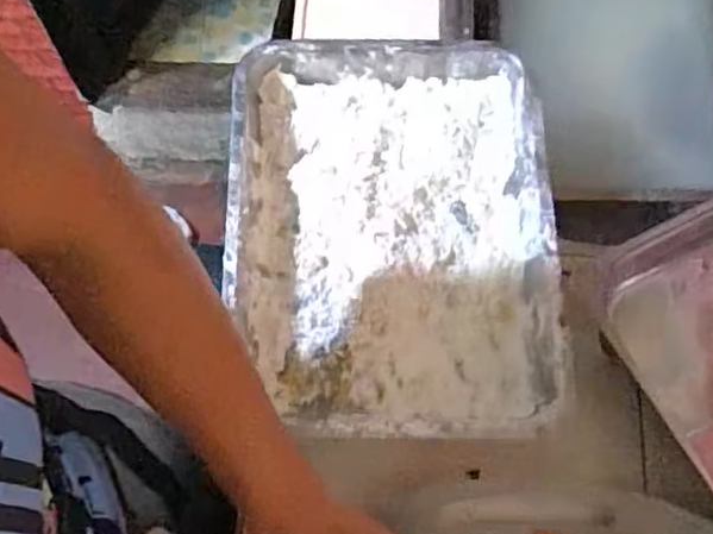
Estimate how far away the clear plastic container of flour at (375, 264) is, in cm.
58.3
